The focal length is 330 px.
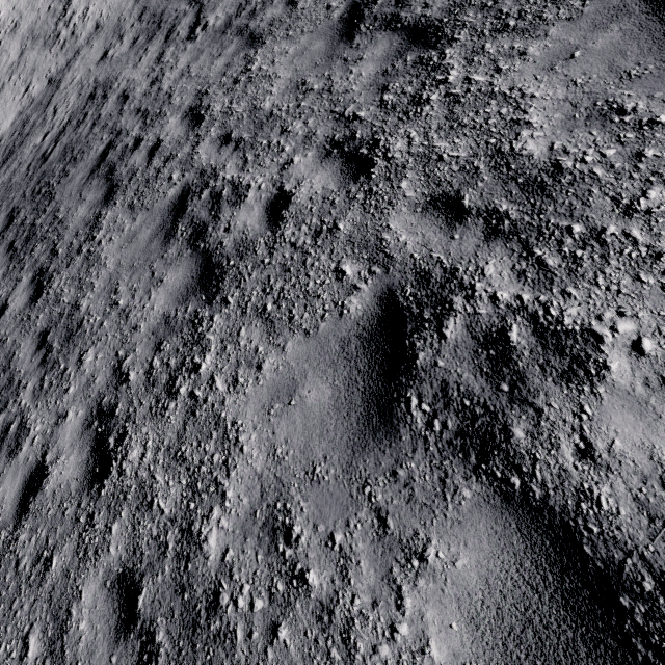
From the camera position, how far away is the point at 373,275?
9.67 feet

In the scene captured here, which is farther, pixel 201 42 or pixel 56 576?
pixel 201 42

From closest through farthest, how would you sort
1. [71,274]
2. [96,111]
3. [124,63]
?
[71,274]
[96,111]
[124,63]

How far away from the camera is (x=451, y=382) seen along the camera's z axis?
2.28 meters

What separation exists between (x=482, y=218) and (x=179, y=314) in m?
3.30

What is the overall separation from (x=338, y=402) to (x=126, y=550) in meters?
2.18

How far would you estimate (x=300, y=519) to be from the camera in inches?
90.7

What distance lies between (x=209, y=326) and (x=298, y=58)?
16.0 ft

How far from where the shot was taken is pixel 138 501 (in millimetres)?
2936

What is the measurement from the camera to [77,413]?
3840 mm

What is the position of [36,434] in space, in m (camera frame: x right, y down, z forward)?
(-3.54, 1.23, 3.98)

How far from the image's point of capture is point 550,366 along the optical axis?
2.09 meters

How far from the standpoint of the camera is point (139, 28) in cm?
1066

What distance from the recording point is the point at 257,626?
213 cm

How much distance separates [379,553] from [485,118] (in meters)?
3.80

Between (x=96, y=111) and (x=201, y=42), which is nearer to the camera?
(x=201, y=42)

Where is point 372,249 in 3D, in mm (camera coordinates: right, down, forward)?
(371, -766, 3082)

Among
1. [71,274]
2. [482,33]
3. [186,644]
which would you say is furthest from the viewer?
[71,274]

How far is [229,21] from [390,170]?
7.54m

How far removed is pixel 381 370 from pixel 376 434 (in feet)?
1.56

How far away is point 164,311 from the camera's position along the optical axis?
13.1 ft

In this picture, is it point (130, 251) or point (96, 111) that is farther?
point (96, 111)

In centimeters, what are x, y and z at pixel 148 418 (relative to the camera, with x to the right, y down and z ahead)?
(-185, 86, 334)
